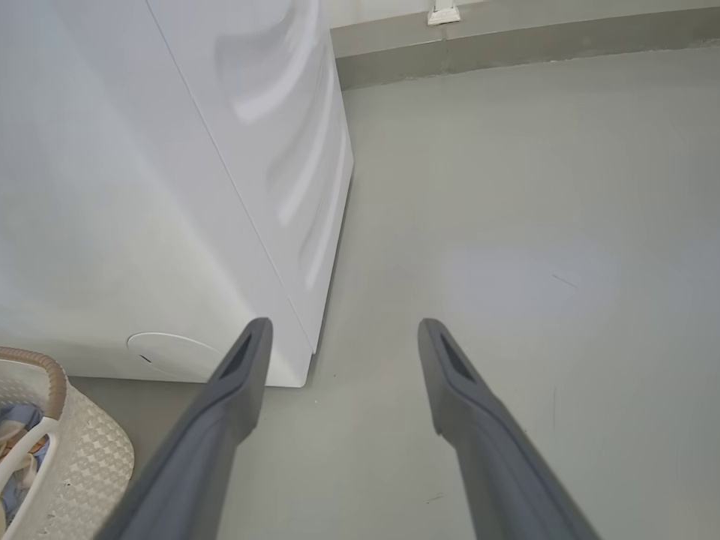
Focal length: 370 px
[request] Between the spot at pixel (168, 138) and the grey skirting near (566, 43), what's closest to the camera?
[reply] The spot at pixel (168, 138) is closer.
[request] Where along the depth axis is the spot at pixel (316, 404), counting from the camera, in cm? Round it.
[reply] Close to 36 centimetres.
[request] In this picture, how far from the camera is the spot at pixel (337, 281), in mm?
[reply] That's 457 millimetres.
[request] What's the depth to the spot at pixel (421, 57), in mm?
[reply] The camera is 712 millimetres from the spot at pixel (421, 57).
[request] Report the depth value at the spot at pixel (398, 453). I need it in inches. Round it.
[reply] The depth is 12 inches.
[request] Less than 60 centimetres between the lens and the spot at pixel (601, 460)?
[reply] yes
